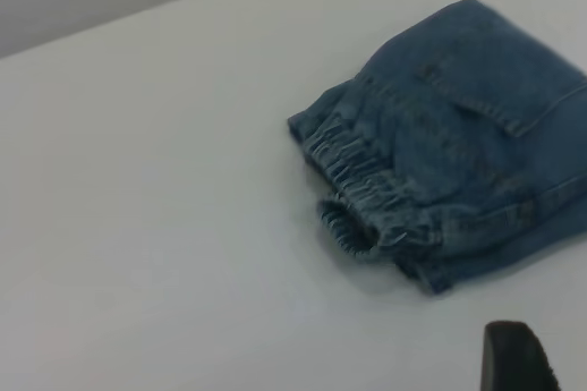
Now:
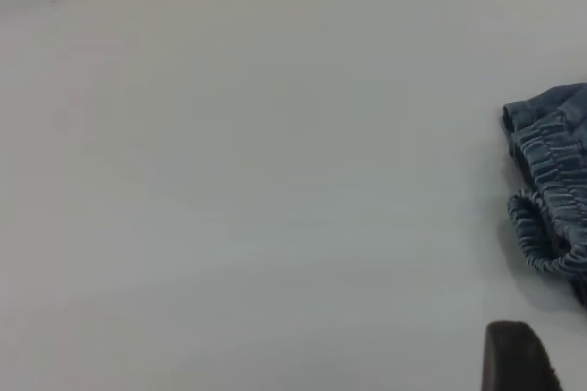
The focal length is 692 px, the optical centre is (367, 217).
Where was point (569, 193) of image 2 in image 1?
[366, 184]
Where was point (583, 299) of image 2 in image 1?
[408, 273]
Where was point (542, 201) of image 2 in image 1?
[345, 198]
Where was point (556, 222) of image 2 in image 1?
[363, 215]
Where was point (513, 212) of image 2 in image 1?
[324, 216]
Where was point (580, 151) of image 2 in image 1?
[364, 143]
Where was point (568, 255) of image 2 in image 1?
[380, 242]
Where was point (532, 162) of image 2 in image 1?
[326, 166]
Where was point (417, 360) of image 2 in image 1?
[279, 384]
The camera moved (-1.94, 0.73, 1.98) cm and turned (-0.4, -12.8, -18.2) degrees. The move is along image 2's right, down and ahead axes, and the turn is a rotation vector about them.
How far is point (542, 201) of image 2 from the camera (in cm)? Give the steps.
In image 1: (345, 198)
Lens distortion: small
Corrected for the turn = (345, 198) rotated by (0.4, 12.8, 18.2) degrees = (507, 212)
Shift in x = 507 - 542 = -35 px
Pixels from centre = 507 - 367 = 140 px
Depth = (focal length · move right - pixels from centre · move ahead) / shift = (692 · (-1.94) - 140 · 1.98) / (-35) = (-1342.48 - 277.2) / (-35) = -1619.68 / (-35) = 46.3 cm
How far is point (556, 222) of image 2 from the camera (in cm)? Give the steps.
In image 1: (363, 215)
Lens distortion: small
Corrected for the turn = (363, 215) rotated by (0.4, 12.8, 18.2) degrees = (519, 234)
Shift in x = 519 - 556 = -37 px
Pixels from centre = 519 - 367 = 152 px
Depth = (focal length · move right - pixels from centre · move ahead) / shift = (692 · (-1.94) - 152 · 1.98) / (-37) = (-1342.48 - 300.96) / (-37) = -1643.44 / (-37) = 44.4 cm
